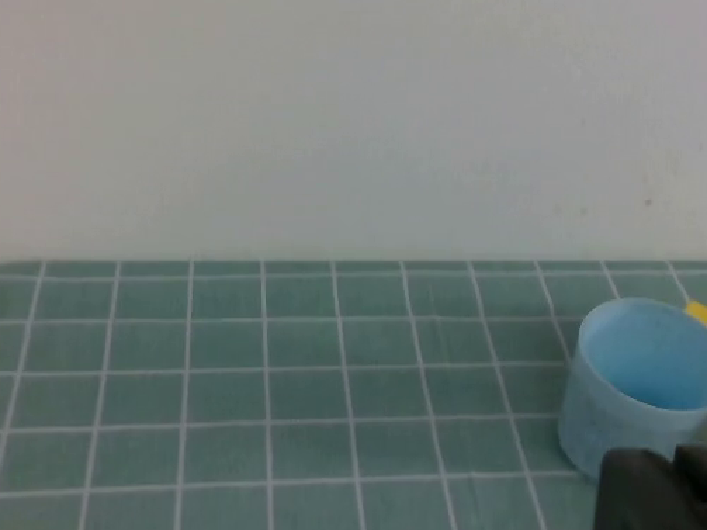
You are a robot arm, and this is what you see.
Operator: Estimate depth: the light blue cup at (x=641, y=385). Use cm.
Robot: 50.3
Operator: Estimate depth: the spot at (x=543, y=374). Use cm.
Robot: 54.4
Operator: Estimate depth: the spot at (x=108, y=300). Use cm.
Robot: 55.9
